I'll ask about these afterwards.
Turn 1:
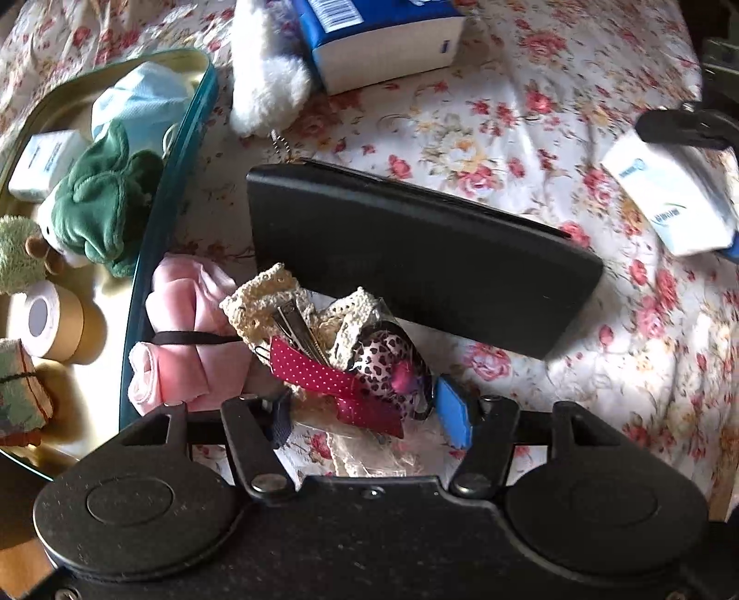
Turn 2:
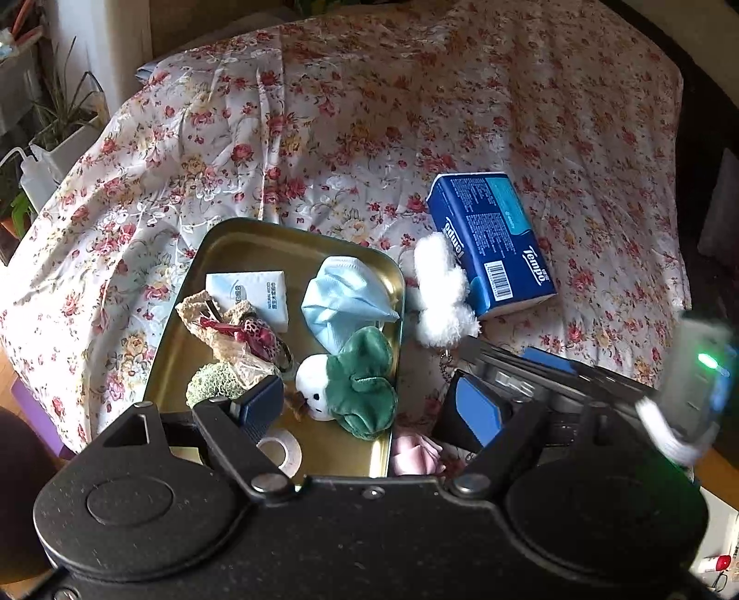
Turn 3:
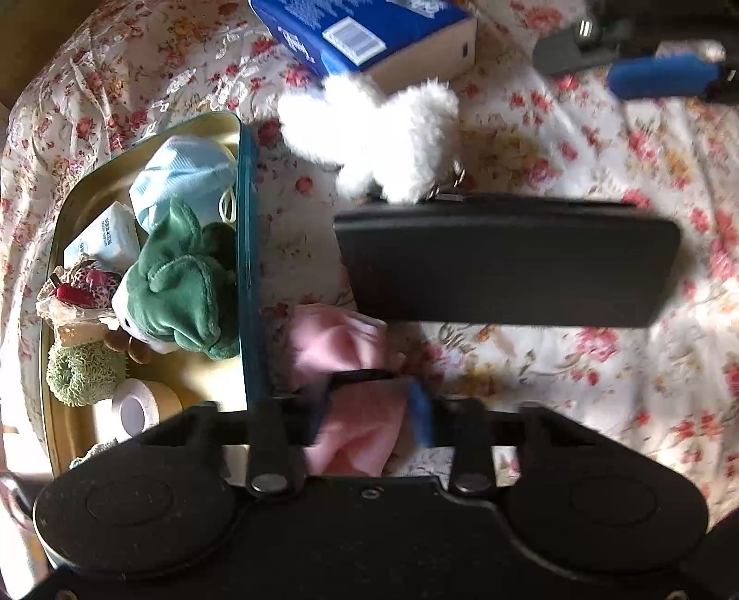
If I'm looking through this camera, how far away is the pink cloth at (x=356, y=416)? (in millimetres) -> 141
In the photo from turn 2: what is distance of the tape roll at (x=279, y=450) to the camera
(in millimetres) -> 245
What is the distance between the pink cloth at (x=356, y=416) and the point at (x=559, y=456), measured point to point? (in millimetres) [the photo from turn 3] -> 93
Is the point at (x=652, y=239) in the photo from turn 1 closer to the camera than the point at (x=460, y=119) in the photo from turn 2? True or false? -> True.
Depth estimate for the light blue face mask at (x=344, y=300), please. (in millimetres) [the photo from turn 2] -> 297
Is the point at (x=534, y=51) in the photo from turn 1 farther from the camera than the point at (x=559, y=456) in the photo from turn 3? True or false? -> True.
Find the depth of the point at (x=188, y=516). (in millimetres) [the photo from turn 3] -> 45
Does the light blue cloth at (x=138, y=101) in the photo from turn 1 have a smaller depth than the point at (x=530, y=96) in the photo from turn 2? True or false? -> True.
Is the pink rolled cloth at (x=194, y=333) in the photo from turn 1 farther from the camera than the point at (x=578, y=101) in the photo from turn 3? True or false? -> False.
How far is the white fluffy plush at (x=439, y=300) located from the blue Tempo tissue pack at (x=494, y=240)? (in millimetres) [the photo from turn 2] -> 88
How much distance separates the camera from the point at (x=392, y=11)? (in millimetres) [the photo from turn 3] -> 154
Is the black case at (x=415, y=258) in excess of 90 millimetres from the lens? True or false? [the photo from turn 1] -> True.
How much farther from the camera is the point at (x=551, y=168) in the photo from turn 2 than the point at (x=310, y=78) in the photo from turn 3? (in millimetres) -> 293
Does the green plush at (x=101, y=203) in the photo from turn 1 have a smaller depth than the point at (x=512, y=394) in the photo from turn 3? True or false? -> True.
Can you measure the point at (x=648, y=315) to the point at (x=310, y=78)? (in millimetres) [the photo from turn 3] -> 272
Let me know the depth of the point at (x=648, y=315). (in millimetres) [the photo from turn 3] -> 141
